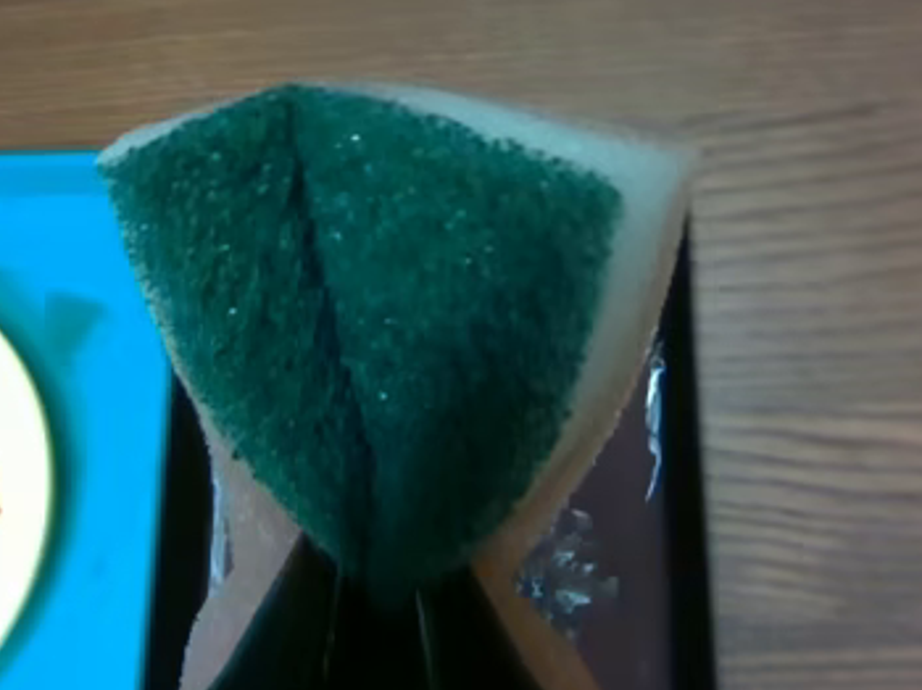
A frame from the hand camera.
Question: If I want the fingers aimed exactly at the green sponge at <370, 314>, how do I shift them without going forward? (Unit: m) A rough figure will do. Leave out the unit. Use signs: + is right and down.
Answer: (+0.00, -0.03)

